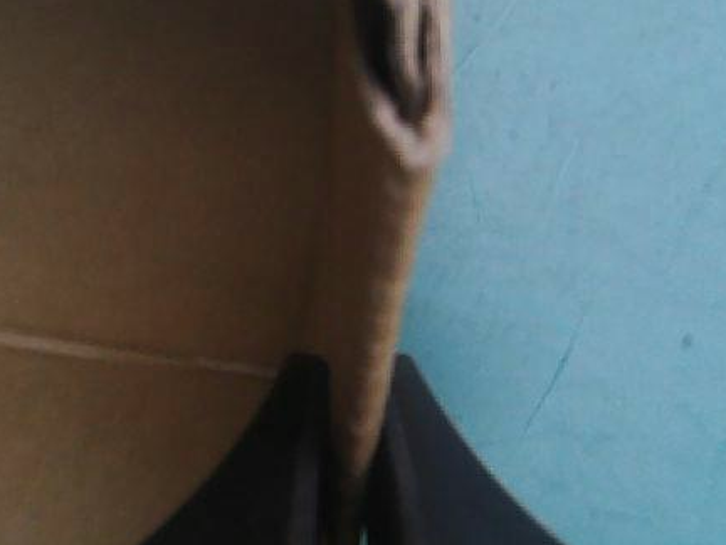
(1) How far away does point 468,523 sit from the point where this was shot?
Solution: It's 8.0 cm away.
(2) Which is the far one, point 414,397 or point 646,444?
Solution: I think point 646,444.
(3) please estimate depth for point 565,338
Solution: Point 565,338 sits about 25.3 cm away.
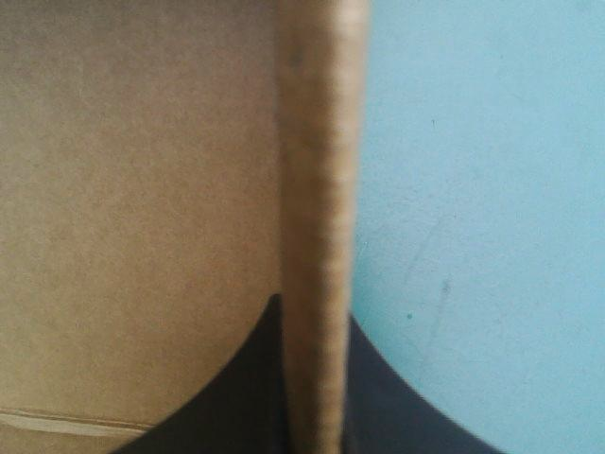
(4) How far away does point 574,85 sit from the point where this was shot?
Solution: It's 40.5 cm away.
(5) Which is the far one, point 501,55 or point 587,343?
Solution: I think point 501,55.
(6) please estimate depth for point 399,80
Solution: Point 399,80 sits about 42.9 cm away.
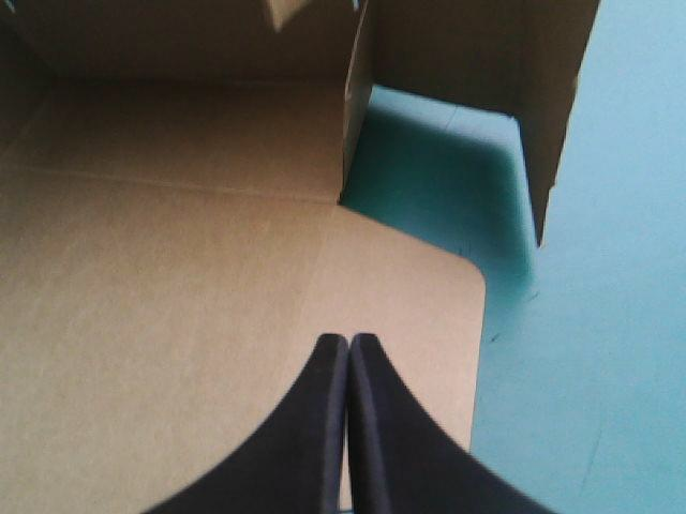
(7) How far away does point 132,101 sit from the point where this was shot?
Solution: It's 42.1 cm away.
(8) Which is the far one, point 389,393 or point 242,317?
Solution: I think point 242,317.
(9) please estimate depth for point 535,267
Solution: Point 535,267 sits about 29.5 cm away.
